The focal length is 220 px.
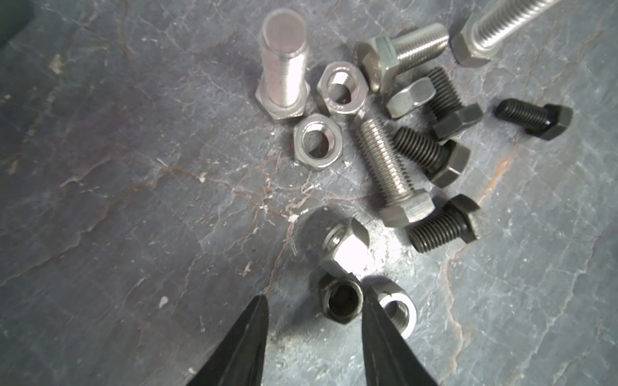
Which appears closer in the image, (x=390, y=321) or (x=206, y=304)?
(x=390, y=321)

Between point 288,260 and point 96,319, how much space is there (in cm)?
9.0

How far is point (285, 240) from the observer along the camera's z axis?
0.367 ft

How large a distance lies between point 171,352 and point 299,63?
0.436 feet

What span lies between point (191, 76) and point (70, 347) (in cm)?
12.9

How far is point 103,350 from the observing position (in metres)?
0.099

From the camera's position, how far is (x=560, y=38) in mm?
139

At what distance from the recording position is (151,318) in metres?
0.102

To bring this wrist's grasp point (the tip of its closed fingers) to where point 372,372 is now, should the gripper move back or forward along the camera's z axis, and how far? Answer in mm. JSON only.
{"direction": "back", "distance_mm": 22}

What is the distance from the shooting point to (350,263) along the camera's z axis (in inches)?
3.66

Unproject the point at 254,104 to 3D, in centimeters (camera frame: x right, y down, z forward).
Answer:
(-3.0, -3.9, 11.0)

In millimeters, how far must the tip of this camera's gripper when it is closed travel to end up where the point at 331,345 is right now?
37

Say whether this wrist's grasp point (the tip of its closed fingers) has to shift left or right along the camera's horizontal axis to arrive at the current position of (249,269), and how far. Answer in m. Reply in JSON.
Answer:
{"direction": "left", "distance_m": 0.031}

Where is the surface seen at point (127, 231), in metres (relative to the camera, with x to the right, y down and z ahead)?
(-0.087, 0.020, 0.101)

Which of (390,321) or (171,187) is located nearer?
(390,321)

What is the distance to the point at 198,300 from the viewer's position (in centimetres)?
10.5

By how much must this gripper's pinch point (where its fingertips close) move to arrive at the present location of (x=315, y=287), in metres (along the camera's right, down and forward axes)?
(0.002, -0.001, 0.020)

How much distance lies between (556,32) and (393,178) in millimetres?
153

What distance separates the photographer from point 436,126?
11.2cm

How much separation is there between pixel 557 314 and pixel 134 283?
0.799 ft

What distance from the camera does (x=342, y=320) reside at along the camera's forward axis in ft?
0.335

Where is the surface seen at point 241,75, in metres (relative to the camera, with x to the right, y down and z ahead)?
(-0.036, -0.053, 0.110)

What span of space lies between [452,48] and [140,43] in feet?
0.549

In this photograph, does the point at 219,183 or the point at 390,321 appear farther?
the point at 219,183

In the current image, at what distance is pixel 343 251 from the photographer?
9.2 centimetres
